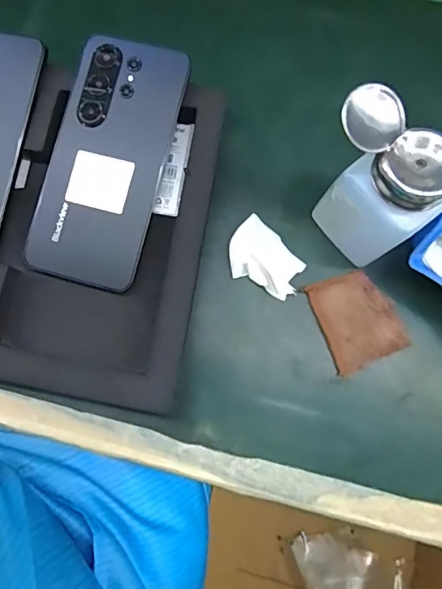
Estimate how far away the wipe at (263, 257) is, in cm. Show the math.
Opposite edges: (232, 235), (294, 294)
Actual size parallel to the image plane ≈ 5.8 cm
Size in the image = √((294 - 232)² + (294 - 235)²) = 86 px
Focal length ≈ 470 px
Depth = focal length · actual size / size in the image = 470 · 5.8 / 86 = 31.7 cm
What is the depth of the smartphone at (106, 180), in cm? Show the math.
Opposite edges: (142, 44), (75, 283)
Actual size parallel to the image plane ≈ 16.8 cm
Size in the image = √((142 - 75)² + (283 - 44)²) = 248 px
Depth = focal length · actual size / size in the image = 470 · 16.8 / 248 = 31.8 cm
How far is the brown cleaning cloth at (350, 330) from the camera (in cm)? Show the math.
Opposite edges: (340, 275), (376, 361)
Actual size parallel to the image plane ≈ 6.1 cm
Size in the image = √((376 - 340)² + (361 - 275)²) = 93 px
Depth = focal length · actual size / size in the image = 470 · 6.1 / 93 = 30.8 cm
